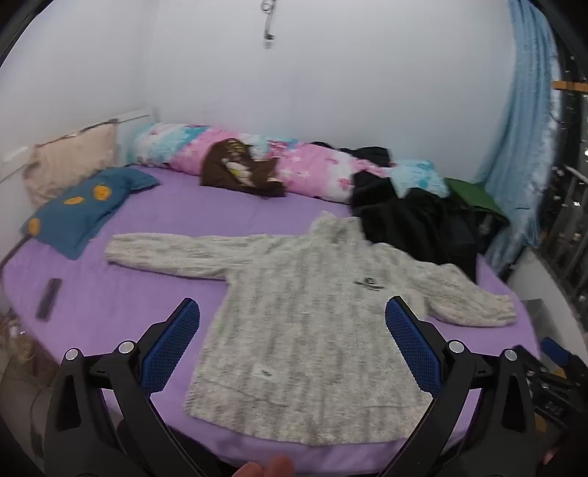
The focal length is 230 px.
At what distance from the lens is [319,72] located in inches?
43.68

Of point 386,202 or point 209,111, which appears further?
point 209,111

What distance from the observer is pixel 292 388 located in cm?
40.1

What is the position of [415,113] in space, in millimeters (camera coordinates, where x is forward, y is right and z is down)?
(1126, 793, -801)

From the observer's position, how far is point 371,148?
4.258 feet

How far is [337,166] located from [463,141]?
3.258 feet

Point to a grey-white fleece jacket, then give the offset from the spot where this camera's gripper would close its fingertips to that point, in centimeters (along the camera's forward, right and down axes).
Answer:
(305,316), offset (42.1, 3.7, 15.8)

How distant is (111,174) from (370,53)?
160.3 centimetres

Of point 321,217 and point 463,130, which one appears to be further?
point 463,130

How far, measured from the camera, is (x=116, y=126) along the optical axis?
2.977ft

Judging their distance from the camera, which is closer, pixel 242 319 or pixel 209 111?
pixel 242 319

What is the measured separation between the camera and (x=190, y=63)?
1131mm

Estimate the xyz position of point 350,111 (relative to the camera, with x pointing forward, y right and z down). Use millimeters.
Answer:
(1217, 369, -797)

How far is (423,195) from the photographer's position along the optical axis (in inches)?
35.92

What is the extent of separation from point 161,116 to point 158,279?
58.59 inches

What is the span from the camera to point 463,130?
3.529 feet

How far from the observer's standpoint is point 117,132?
931 mm

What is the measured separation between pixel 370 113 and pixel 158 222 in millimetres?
1310

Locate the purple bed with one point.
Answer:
(121,308)
